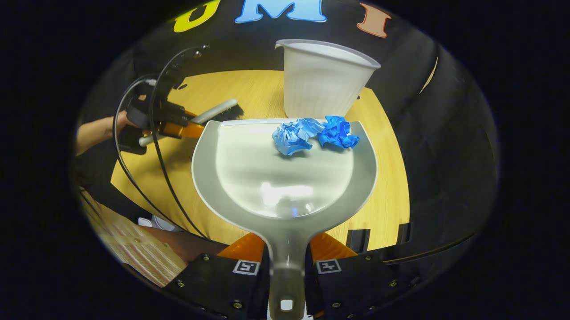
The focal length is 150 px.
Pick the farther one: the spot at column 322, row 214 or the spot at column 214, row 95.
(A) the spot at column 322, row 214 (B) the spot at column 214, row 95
(B)
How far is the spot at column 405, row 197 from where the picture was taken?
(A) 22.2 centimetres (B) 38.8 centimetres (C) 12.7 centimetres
(A)
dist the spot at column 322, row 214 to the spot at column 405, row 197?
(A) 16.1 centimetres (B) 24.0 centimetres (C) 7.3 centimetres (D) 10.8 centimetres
(B)
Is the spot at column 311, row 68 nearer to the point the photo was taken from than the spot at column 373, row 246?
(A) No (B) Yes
(B)
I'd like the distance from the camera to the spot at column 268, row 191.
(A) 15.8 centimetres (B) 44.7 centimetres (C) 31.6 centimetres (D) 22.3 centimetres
(A)
